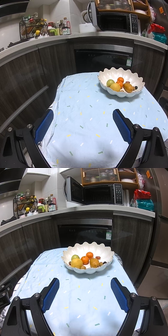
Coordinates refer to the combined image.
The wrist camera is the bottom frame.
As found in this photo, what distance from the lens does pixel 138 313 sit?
0.041 metres

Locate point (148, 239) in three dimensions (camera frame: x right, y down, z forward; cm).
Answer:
(50.9, -10.9, 47.0)

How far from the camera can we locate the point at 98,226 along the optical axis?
0.637m

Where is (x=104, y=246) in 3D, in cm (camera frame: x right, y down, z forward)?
(12.8, -3.7, 50.0)

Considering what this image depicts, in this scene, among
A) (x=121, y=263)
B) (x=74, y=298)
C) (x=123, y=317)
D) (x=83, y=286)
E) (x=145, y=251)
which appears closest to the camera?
(x=123, y=317)

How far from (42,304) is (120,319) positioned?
0.799 feet

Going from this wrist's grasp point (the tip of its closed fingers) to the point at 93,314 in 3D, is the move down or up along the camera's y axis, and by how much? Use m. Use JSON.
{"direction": "down", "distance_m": 0.153}

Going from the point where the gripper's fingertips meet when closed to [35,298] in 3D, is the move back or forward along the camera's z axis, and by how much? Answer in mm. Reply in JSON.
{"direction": "back", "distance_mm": 64}

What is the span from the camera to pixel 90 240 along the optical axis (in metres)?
0.734

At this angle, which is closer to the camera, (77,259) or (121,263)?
(77,259)

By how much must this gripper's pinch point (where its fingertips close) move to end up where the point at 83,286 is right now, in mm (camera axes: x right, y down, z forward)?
(-7, 98, 182)

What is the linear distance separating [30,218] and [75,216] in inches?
16.33

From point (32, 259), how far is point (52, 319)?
649 mm

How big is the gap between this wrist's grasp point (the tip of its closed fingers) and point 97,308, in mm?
172

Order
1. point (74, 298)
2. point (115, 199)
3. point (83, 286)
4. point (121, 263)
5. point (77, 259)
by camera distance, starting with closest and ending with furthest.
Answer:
1. point (74, 298)
2. point (83, 286)
3. point (77, 259)
4. point (121, 263)
5. point (115, 199)

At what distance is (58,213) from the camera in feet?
2.362

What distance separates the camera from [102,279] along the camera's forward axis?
33.2 centimetres

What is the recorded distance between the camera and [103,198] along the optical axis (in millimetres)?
697

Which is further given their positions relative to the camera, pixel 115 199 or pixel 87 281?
pixel 115 199

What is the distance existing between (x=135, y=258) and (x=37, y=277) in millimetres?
744

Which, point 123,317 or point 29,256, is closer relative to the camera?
point 123,317

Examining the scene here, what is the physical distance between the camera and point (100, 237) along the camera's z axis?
677mm

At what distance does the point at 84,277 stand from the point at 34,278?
263mm

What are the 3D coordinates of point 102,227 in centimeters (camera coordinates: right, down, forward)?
(15.0, -20.6, 62.6)

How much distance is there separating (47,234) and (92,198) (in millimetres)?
631

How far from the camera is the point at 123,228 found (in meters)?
0.546

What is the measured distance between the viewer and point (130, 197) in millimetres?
703
